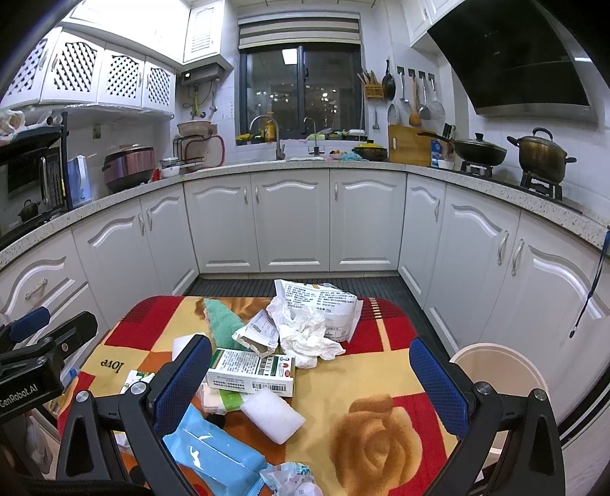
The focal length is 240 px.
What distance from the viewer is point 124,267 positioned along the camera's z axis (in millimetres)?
791

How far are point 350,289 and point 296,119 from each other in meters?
1.459

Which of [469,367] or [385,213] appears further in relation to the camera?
[385,213]

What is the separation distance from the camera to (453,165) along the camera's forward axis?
1.201 metres

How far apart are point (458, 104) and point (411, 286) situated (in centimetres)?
135.1

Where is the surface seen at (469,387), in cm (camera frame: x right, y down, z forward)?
(5.9, 4.2, 6.1)

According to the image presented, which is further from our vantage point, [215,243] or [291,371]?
[215,243]

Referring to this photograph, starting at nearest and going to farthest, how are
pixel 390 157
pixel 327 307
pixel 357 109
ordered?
pixel 327 307 → pixel 390 157 → pixel 357 109

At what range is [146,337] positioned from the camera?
0.351 meters

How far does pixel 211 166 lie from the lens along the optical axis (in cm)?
172.7

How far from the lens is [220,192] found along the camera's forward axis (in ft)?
4.300

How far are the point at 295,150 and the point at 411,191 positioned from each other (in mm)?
937

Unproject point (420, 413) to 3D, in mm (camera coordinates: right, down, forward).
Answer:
(138, 172, 222)

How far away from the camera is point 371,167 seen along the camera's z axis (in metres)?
1.220

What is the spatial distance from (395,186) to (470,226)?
0.682 m

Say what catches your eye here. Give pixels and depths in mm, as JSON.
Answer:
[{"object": "green-and-white box", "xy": [251, 371], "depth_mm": 248}, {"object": "printed white bag", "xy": [323, 305], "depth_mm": 329}, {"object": "beige bin", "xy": [496, 366], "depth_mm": 367}]

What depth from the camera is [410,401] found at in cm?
24.0

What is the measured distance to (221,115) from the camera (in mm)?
1541
